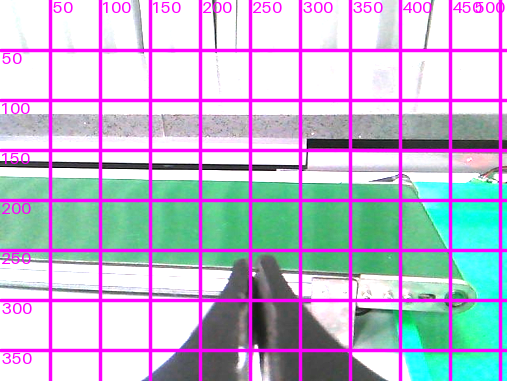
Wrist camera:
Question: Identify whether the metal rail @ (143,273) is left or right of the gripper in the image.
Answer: left

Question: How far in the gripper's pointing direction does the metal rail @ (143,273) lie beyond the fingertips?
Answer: 16.7 centimetres

